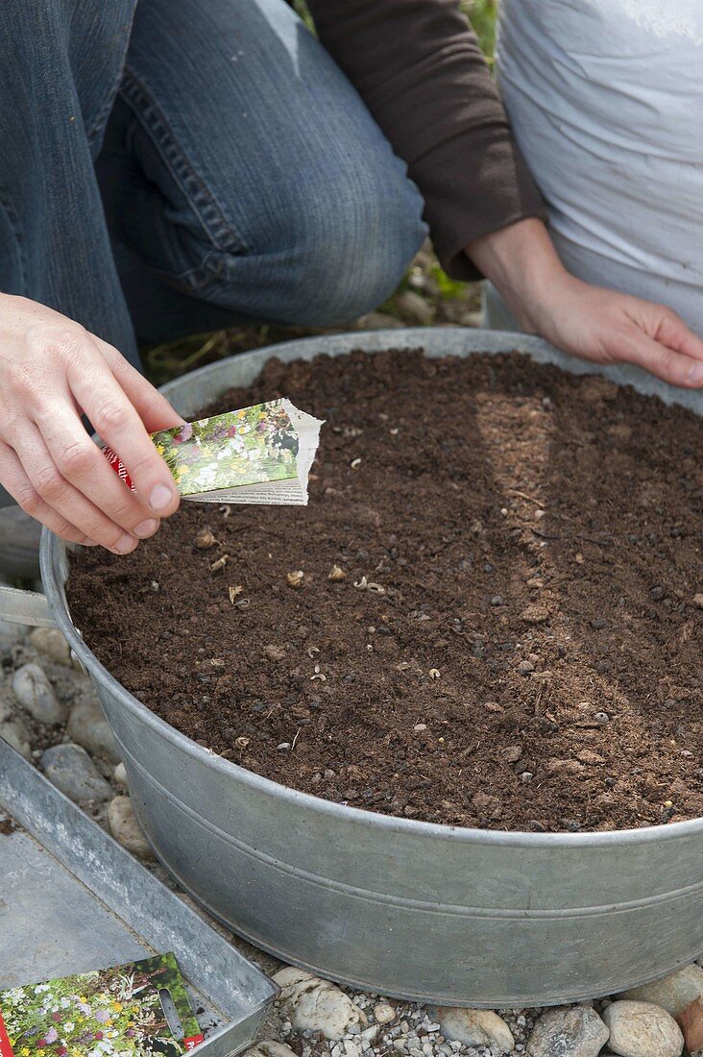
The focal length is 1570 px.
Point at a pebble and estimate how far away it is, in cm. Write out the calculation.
Position in the image: (317, 1004)
Edge pixels: (274, 976), (365, 1026)
Size in the image = √((365 - 274)² + (1026 - 976)²) = 104 px
Real size ≈ 6.0 cm
Depth = focal length · real size / size in the image = 1570 · 6.0 / 104 = 90.6 cm
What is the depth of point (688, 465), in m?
1.054
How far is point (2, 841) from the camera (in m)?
0.969
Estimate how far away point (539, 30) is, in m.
1.106
